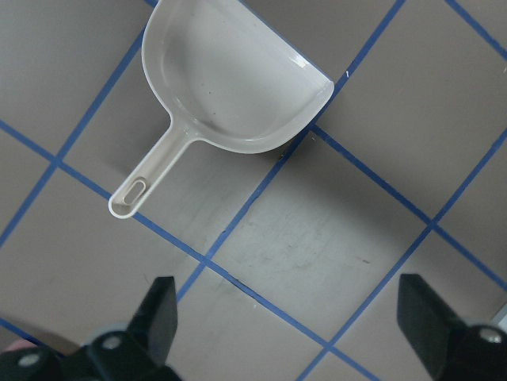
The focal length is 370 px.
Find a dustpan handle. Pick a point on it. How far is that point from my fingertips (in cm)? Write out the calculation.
Where the fingertips would meet: at (286, 279), depth ~ 15.9 cm
Dustpan handle: at (150, 171), depth ~ 42.1 cm
Ahead = object depth - fingertip depth = 42.1 - 15.9 = 26.2 cm
Right of the fingertips ~ -13.5 cm
Down from the fingertips ~ -6.0 cm
Straight-line distance = sqrt(ahead**2 + right**2 + down**2) = sqrt(26.2**2 + (-13.5)**2 + (-6.0)**2) = 30.1 cm
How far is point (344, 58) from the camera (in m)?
0.491
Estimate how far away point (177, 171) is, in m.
0.497
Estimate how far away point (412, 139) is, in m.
0.519
